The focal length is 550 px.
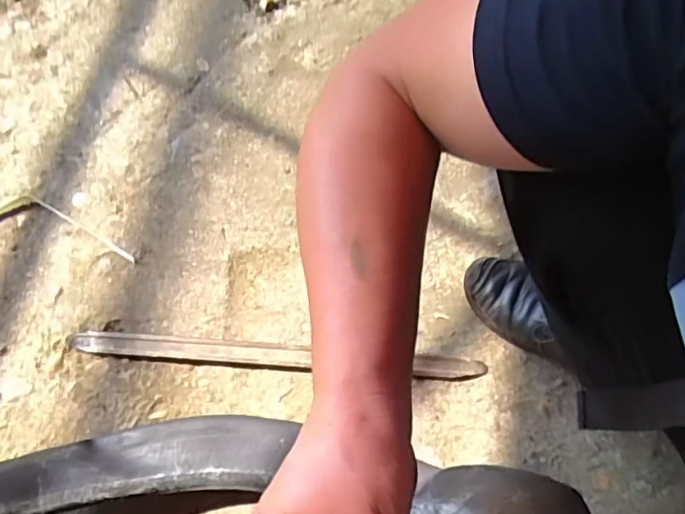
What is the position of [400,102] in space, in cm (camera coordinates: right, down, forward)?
(3.2, -8.6, 30.8)

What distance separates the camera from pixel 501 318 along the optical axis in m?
0.65

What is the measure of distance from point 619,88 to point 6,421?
68.9 cm

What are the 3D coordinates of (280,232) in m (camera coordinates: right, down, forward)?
(-0.080, -0.031, 0.712)

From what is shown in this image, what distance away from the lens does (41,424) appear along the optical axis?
0.63 m

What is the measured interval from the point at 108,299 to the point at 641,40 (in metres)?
0.63

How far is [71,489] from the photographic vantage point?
0.55 m

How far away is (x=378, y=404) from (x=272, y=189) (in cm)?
51.7

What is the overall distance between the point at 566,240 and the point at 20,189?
0.69 metres

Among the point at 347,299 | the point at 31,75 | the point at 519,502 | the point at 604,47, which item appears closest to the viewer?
the point at 604,47

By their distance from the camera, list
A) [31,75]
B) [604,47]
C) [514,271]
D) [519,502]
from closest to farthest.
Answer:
[604,47]
[519,502]
[514,271]
[31,75]

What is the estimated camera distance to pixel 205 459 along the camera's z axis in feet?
1.91

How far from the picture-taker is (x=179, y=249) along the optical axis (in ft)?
2.29

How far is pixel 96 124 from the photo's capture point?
76.2 cm

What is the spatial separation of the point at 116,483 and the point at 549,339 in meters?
0.47

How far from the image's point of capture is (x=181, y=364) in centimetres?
64.9

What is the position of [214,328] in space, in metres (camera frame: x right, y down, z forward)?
(-0.154, 0.086, 0.665)

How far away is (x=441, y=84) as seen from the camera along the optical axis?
30.8 cm

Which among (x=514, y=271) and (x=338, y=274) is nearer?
(x=338, y=274)

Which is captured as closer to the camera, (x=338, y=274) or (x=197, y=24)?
(x=338, y=274)

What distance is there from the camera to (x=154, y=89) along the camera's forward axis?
2.582ft

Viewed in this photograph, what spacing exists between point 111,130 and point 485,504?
0.66 m

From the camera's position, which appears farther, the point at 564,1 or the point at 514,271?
the point at 514,271
